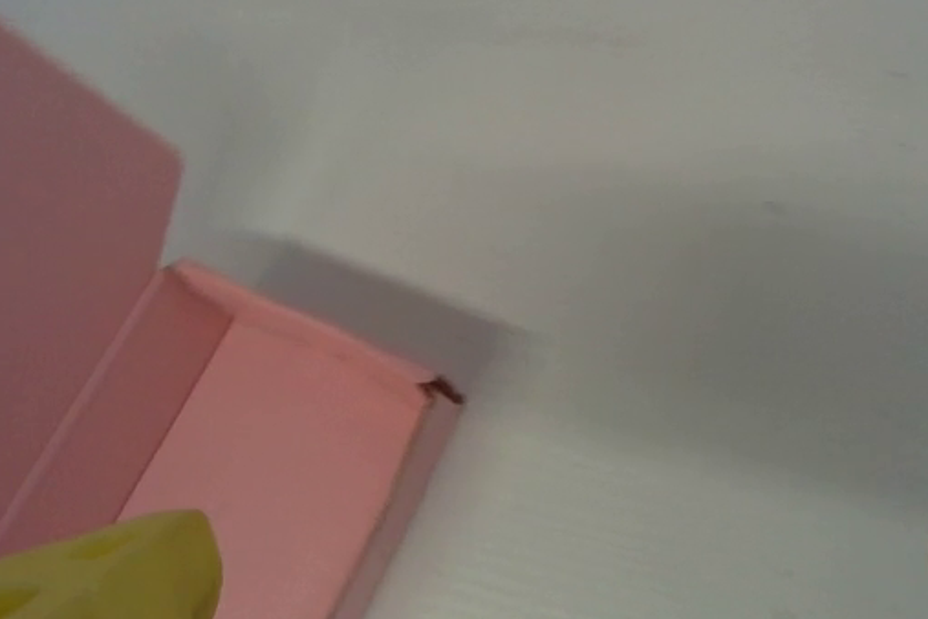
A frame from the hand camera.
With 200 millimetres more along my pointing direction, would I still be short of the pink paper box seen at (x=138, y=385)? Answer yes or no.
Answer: no
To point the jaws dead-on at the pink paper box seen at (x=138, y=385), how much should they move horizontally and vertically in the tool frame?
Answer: left 143 millimetres, down 71 millimetres
